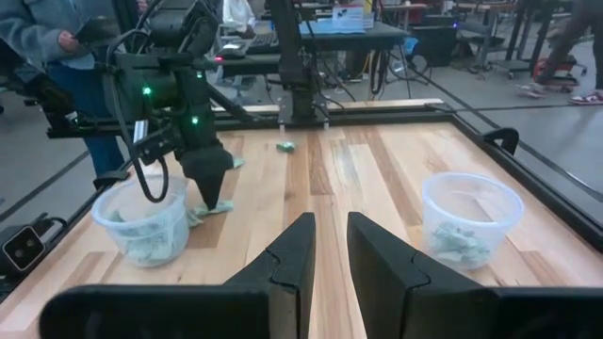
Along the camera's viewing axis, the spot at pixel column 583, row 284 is 351 mm out.
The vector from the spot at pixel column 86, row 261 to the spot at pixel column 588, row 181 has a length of 2886 mm.
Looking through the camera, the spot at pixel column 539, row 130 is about 2857 mm away.
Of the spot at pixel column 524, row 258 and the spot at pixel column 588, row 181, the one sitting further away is the spot at pixel column 588, row 181.
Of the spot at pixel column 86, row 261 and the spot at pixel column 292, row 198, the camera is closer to the spot at pixel column 86, row 261.
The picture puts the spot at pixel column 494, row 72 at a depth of 4524 mm.
